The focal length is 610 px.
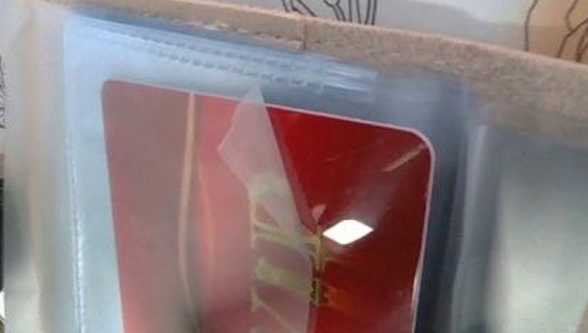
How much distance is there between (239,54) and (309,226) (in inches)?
1.07

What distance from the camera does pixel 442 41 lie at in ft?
0.25

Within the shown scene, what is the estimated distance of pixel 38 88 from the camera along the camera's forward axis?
11.7 cm

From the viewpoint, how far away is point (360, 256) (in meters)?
0.08

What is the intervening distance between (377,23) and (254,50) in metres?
0.02

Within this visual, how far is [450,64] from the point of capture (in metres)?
0.08

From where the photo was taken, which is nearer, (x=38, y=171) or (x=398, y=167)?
(x=398, y=167)

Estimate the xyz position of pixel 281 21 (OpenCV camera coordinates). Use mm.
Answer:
(-2, -21, 89)

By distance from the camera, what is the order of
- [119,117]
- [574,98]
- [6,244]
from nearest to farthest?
[574,98] < [119,117] < [6,244]

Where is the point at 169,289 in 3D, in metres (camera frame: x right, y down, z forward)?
(-0.021, 0.021, 0.102)

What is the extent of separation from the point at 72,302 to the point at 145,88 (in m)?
0.05

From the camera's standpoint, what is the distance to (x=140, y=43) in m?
0.10

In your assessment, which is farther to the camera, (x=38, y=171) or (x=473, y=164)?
(x=38, y=171)

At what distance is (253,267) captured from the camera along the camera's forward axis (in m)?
0.09

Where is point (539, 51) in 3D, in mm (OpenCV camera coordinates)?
(28, -13, 73)

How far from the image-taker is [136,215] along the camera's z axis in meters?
0.10

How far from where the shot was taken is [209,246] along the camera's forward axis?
9.4 cm

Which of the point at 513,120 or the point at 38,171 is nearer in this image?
the point at 513,120

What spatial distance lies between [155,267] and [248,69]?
0.04m

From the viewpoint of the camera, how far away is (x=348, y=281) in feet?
0.27

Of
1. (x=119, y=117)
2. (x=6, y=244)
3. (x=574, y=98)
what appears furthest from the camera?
(x=6, y=244)

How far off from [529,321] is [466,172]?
0.02 m
